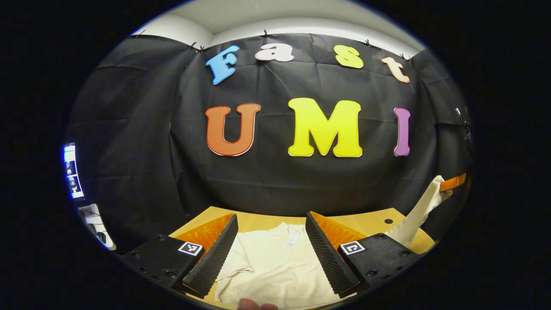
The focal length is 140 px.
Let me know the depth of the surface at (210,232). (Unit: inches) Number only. 3.6
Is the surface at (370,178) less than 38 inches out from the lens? yes
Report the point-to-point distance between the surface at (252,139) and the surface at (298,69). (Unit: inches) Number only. 19.3
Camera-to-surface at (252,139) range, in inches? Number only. 25.6
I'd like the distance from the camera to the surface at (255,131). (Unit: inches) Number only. 25.4
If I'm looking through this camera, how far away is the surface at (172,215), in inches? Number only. 24.7
